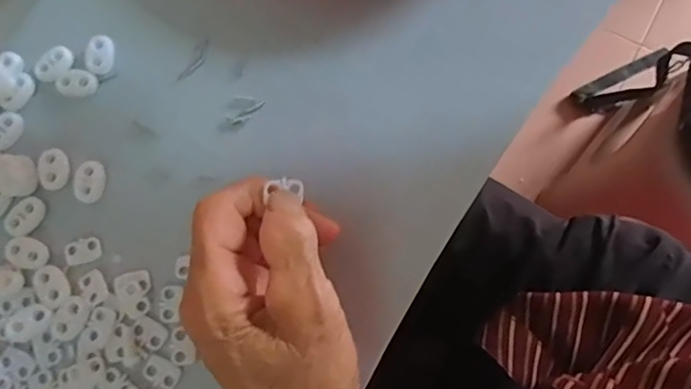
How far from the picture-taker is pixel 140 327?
0.887 ft

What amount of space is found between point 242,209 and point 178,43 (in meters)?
0.126

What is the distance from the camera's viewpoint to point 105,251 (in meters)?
0.280

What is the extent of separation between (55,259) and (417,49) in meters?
0.221

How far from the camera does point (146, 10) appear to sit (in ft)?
1.006

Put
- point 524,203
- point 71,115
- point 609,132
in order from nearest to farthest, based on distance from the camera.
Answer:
point 71,115 → point 524,203 → point 609,132

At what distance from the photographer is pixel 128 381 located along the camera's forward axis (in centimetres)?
26.5

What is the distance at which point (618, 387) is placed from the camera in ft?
0.973

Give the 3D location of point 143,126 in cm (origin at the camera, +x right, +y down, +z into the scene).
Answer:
(-10.8, -3.6, 29.2)

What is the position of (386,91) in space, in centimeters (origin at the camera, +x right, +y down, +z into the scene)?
(2.3, -5.7, 30.2)

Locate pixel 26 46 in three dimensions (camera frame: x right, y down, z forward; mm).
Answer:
(-178, -83, 303)

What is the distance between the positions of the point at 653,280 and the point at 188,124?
0.327 meters

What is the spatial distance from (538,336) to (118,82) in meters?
0.316

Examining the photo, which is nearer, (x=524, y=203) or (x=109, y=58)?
(x=109, y=58)

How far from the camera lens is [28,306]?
0.886 feet

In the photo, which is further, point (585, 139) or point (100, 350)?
point (585, 139)

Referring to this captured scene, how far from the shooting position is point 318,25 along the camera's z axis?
0.294m

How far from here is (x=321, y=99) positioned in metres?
0.297

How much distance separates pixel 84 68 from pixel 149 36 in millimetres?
39

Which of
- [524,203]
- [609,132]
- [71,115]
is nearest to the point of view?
[71,115]

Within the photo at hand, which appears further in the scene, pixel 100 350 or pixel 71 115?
pixel 71 115

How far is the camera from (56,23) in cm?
30.7

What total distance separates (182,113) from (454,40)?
0.503ft
